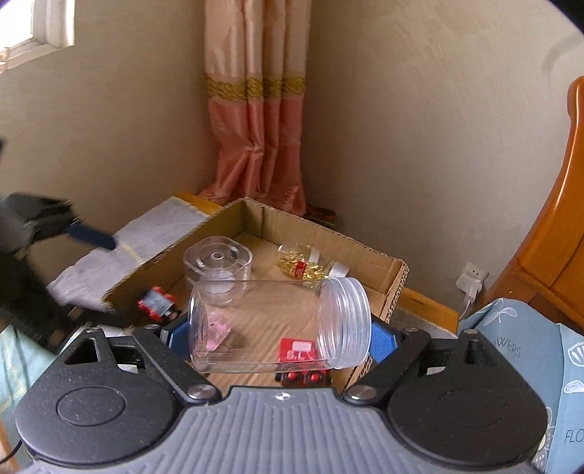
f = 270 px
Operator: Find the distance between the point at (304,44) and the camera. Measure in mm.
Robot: 535 mm.
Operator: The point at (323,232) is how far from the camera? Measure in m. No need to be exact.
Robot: 0.35 m.
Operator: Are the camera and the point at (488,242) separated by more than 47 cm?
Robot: Yes.
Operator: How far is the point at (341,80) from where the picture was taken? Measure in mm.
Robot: 708 mm.
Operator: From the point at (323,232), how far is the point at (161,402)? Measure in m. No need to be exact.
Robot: 0.32 m.
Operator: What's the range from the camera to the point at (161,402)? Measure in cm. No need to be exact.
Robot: 5 cm.
